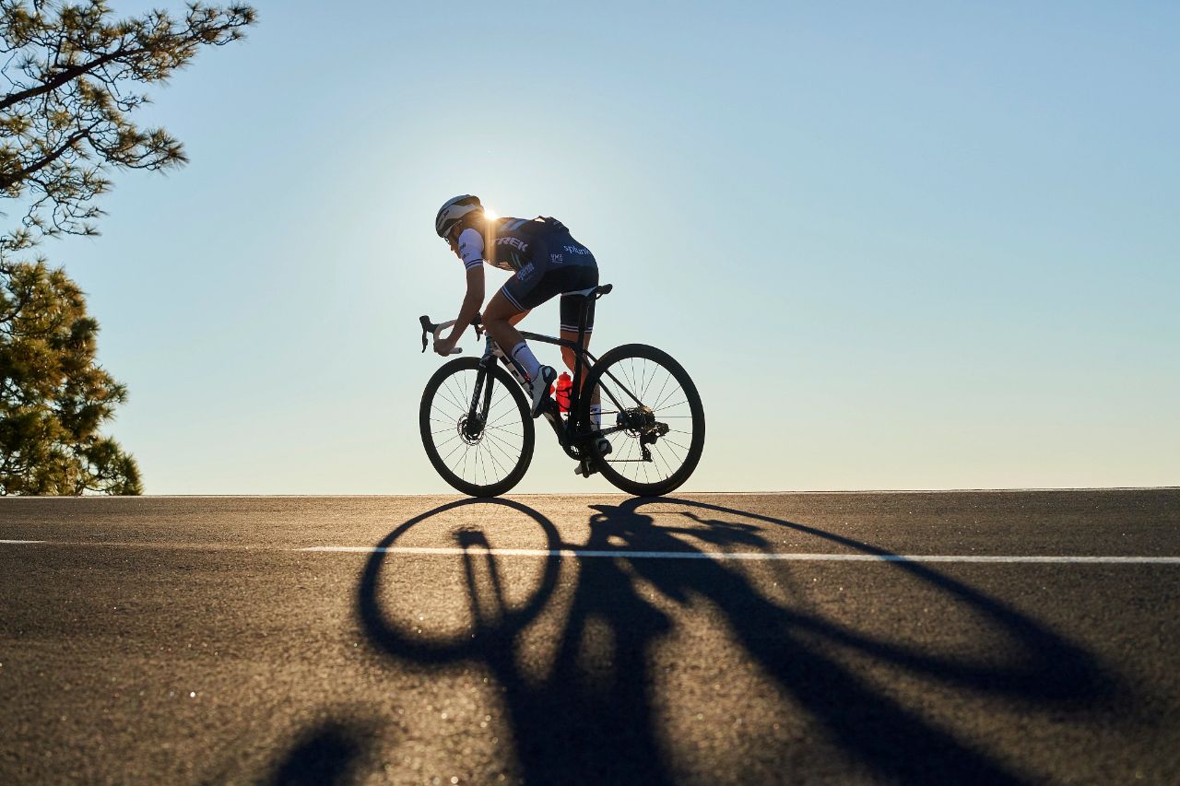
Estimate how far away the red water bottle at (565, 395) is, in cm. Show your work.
Edges: (565, 372), (561, 413)
Actual span: about 28.5 cm
Span in pixels = sqrt((565 - 561)^2 + (413 - 372)^2) = 41 px
Focal length: about 960 px
Distance = focal length * actual span / span in pixels = 960 * 28.5 / 41 = 667.3 cm
